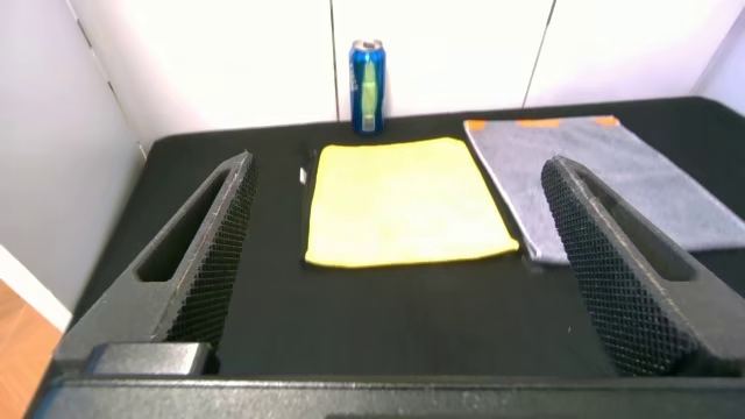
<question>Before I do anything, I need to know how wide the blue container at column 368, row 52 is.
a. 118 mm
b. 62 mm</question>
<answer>b.</answer>
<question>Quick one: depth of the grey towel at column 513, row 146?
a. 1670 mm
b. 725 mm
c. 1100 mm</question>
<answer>b.</answer>
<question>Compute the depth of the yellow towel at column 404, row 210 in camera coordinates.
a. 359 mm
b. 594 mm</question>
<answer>b.</answer>
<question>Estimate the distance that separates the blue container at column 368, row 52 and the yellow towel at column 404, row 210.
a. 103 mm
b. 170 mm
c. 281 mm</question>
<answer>c.</answer>
